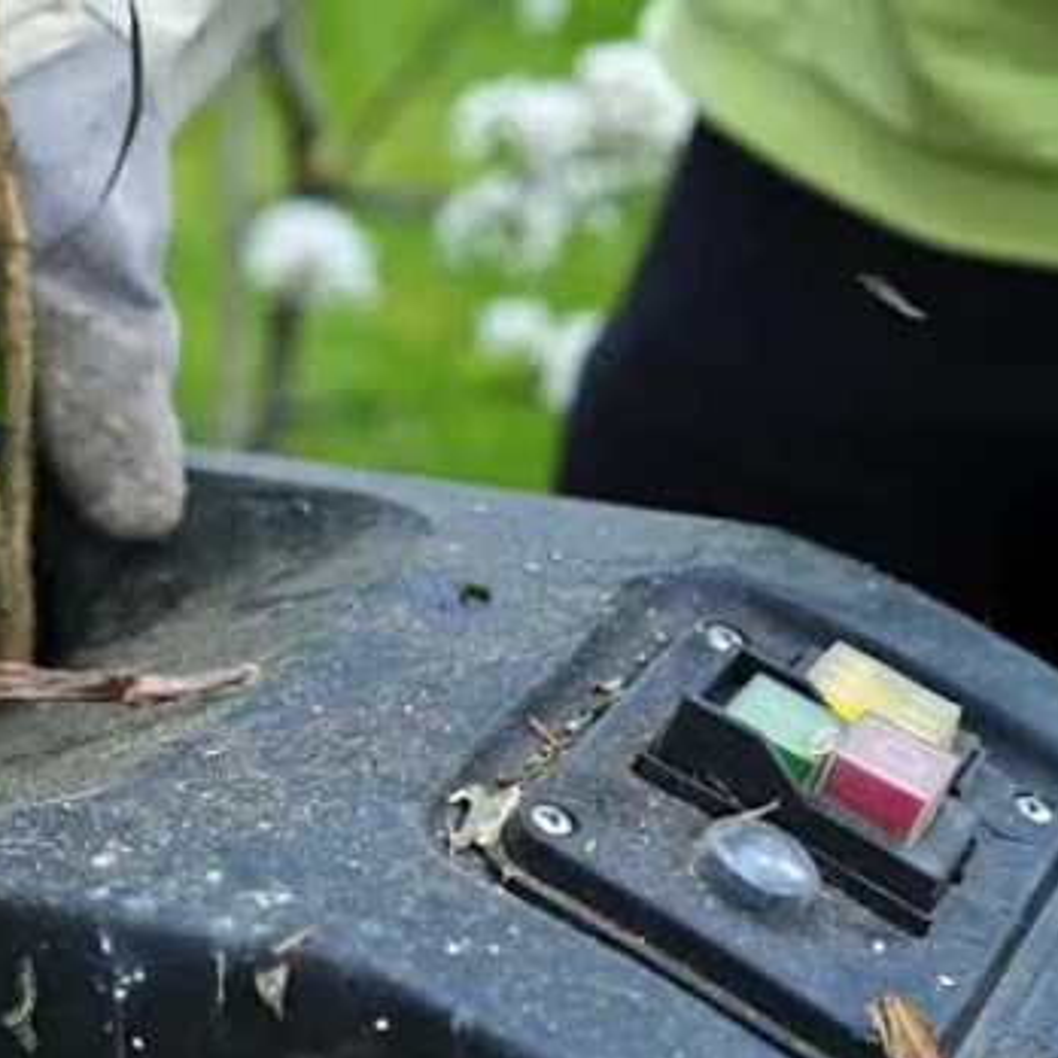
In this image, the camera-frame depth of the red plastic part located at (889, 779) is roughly 35.0 inches.
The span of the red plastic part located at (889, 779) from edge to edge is 0.7 inches.
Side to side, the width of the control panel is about 3.7 inches.
